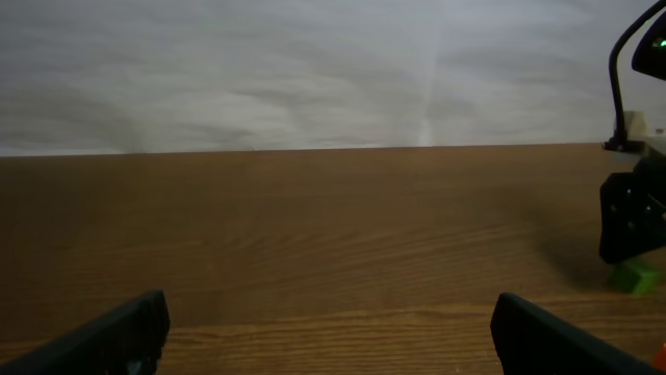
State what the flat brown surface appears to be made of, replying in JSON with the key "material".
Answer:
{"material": "wood"}
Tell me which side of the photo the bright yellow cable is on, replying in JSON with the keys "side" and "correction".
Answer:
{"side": "right", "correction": "The cable is black, not bright yellow."}
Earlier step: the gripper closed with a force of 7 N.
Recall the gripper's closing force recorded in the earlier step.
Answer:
It was 7 N.
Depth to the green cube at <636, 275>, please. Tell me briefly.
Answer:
Around 334 millimeters.
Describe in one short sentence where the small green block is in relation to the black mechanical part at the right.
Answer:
The green block is just under the black mechanical part.
